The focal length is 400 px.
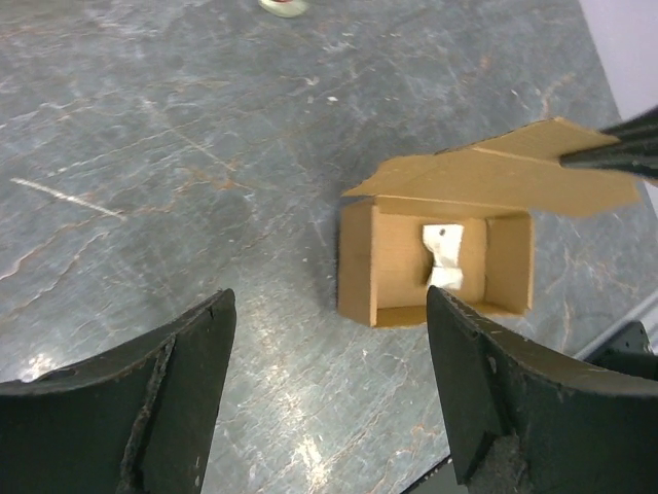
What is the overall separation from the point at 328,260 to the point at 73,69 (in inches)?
9.27

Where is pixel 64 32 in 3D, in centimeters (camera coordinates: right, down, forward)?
(-19.2, -15.3, 28.3)

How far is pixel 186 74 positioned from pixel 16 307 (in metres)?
0.204

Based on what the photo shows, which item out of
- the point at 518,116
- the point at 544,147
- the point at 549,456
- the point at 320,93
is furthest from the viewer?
the point at 518,116

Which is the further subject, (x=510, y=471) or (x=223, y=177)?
(x=223, y=177)

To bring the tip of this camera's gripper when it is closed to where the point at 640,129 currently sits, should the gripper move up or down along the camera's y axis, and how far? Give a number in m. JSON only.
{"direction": "up", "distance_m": 0.076}

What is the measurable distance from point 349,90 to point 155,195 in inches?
8.13

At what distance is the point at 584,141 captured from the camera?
206 mm

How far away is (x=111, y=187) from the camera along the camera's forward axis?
282 millimetres

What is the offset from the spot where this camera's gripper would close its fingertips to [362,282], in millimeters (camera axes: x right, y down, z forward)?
(23, 7, 159)

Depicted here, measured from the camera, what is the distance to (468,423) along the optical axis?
0.335ft

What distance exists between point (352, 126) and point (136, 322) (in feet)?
0.821

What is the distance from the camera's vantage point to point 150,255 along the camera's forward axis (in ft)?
0.939

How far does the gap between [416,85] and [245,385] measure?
341 millimetres

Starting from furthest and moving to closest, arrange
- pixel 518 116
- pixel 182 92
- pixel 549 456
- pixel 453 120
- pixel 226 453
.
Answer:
pixel 518 116
pixel 453 120
pixel 182 92
pixel 226 453
pixel 549 456

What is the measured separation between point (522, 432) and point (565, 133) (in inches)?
6.77

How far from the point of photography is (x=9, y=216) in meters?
0.253

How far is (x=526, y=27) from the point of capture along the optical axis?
0.539 metres

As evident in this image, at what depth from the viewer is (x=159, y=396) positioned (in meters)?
0.086

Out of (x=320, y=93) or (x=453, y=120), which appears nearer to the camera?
(x=320, y=93)

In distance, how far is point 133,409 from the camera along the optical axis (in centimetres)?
7.5

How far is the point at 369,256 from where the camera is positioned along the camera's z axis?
30.0 centimetres

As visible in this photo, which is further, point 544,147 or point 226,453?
point 226,453

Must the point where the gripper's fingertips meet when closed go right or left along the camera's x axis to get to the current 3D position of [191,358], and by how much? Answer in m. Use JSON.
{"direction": "left", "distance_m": 0.035}

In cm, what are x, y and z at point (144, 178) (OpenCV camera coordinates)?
(-13.9, -5.1, 29.2)

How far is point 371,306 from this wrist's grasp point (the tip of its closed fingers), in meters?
0.153

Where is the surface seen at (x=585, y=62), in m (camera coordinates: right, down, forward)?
(0.373, -0.277, 0.594)
